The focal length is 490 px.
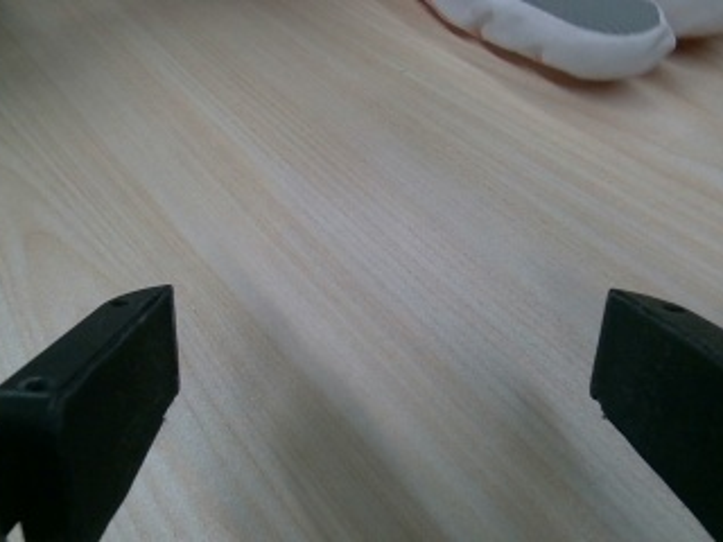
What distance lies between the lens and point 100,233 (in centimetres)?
15.2

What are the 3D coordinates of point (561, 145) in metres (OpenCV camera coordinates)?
(0.060, -0.038, 0.151)

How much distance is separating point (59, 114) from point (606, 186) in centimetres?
18.9

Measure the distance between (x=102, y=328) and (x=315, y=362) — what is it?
6.4 cm

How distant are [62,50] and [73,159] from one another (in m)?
0.060

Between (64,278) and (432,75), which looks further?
(432,75)

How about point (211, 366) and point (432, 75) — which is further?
point (432, 75)

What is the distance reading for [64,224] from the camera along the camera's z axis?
0.507 ft

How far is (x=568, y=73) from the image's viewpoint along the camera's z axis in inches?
6.41

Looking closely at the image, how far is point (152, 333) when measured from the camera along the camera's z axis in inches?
3.16

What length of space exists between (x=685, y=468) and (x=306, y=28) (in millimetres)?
176

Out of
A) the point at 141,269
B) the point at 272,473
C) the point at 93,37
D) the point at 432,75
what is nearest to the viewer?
the point at 272,473

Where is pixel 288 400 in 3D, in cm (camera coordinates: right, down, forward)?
(-1.9, 3.3, 12.5)

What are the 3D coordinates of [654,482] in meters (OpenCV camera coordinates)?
(0.064, 0.047, 0.111)

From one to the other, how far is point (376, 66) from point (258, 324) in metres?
0.099

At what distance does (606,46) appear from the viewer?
0.474 ft

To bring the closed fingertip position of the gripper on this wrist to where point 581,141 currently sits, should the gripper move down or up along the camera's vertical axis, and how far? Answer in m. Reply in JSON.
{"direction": "up", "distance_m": 0.046}

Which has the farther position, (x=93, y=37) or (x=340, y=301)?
(x=93, y=37)

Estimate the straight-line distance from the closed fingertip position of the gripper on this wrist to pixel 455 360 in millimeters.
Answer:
30

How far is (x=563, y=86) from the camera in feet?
0.527

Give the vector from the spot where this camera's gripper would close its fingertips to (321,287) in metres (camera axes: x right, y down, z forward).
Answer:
(-0.014, -0.002, 0.025)

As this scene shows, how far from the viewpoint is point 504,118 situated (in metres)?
0.157

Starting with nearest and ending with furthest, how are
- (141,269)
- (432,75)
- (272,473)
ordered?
1. (272,473)
2. (141,269)
3. (432,75)

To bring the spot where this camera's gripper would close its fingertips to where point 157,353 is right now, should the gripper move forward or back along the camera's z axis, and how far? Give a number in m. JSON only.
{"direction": "back", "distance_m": 0.031}

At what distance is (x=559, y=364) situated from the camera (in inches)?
4.87

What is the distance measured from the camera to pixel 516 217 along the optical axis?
0.142m

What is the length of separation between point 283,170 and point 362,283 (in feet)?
0.156
